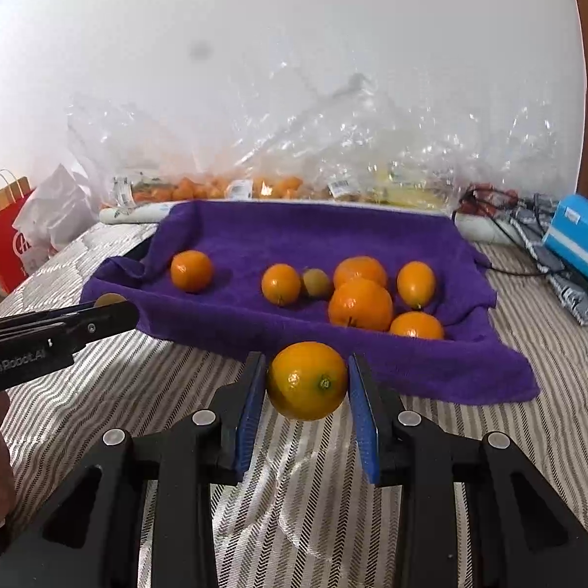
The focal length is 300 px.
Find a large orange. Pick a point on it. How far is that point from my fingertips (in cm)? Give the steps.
Where the fingertips would meet: at (309, 368), depth: about 12.9 cm
Large orange: at (367, 267), depth: about 23.2 cm
Ahead = object depth - fingertip depth = 23.2 - 12.9 = 10.3 cm
Right of the fingertips: about 4.6 cm
Down from the fingertips: about -5.0 cm
Straight-line distance = sqrt(ahead^2 + right^2 + down^2) = sqrt(10.3^2 + 4.6^2 + (-5.0)^2) = 12.3 cm
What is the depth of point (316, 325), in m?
0.177
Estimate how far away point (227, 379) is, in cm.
19.1
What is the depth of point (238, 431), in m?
0.074
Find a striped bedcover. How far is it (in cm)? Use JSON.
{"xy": [285, 516], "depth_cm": 11.4}
